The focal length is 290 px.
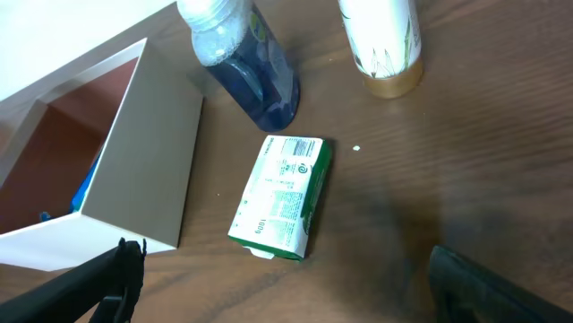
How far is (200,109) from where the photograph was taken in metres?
0.342

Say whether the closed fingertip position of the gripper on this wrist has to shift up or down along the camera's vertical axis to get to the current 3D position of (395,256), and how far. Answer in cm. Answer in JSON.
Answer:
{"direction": "down", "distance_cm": 2.5}

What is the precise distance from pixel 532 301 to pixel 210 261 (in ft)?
0.720

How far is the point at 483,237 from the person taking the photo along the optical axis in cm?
16.6

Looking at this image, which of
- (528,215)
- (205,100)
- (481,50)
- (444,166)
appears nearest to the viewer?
(528,215)

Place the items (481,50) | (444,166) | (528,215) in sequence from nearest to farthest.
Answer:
(528,215), (444,166), (481,50)

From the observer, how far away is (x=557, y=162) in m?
0.167

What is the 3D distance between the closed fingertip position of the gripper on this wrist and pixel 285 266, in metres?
0.122

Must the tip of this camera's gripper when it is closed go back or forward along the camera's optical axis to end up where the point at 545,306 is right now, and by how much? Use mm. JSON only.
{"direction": "back", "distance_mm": 38}

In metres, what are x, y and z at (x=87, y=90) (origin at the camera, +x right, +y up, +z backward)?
(-0.240, 0.085, -0.351)

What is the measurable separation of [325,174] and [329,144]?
0.034 metres

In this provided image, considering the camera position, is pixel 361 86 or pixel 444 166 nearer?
pixel 444 166

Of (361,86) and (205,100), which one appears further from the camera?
(205,100)

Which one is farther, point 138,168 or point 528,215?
point 138,168

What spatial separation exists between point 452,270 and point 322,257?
0.128 m

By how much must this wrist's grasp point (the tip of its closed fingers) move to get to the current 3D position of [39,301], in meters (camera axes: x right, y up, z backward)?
(-0.051, 0.005, 0.034)

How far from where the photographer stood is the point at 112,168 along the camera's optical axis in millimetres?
213

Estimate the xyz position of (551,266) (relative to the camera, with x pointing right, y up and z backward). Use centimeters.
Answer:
(13.6, -5.4, -14.7)

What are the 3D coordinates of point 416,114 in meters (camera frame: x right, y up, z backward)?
(0.102, 0.035, -0.222)

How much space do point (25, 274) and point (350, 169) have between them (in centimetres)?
39.7

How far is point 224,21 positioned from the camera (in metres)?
0.204

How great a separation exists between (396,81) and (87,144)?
393mm

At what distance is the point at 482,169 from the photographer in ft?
0.601

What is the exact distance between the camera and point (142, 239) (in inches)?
9.24

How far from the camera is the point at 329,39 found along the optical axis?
0.311 meters

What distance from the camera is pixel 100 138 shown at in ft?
1.343

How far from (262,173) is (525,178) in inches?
6.56
